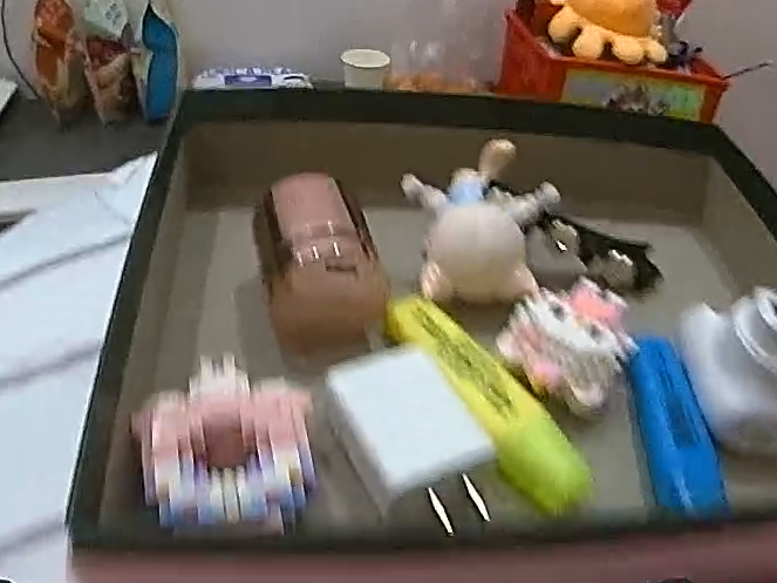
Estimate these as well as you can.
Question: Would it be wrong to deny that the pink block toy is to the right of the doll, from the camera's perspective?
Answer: no

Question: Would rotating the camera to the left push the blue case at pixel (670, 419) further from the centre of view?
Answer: yes

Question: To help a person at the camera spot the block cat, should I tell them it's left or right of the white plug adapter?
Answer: left

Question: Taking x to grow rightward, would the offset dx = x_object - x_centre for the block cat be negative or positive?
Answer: positive

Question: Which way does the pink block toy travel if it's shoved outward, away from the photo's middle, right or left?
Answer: left

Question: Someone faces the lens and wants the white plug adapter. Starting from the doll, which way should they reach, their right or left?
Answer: left

